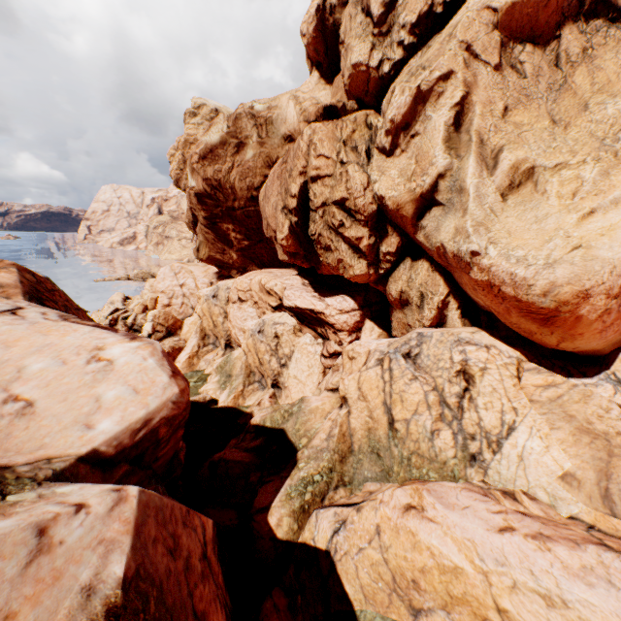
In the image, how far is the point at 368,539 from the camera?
9188 millimetres

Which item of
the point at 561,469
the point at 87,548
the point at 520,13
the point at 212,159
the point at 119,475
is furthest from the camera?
the point at 212,159

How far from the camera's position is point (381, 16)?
15406 millimetres

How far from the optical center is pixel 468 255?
35.0 ft

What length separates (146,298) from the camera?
41.6 m

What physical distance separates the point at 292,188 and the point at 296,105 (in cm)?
943

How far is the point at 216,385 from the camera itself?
2817cm

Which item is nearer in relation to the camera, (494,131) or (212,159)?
(494,131)

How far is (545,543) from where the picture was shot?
7.70 metres

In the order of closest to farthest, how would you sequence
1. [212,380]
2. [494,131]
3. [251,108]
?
[494,131] → [251,108] → [212,380]

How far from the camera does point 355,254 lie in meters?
16.7

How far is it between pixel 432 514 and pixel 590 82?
17.8 m

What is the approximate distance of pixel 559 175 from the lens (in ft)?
34.9

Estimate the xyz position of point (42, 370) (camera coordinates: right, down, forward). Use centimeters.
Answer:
(-742, 165, 859)

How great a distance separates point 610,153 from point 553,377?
8022 mm

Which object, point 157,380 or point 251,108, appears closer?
point 157,380

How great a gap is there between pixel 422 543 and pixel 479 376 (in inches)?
243

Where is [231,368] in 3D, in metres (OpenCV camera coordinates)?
(-7.21, 5.27, 28.33)

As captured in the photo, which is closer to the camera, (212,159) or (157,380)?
(157,380)

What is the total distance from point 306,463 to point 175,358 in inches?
1020

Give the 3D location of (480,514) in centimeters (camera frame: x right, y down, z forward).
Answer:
(478, 574, 872)

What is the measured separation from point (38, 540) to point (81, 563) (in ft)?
2.12

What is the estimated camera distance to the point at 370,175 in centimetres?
1498
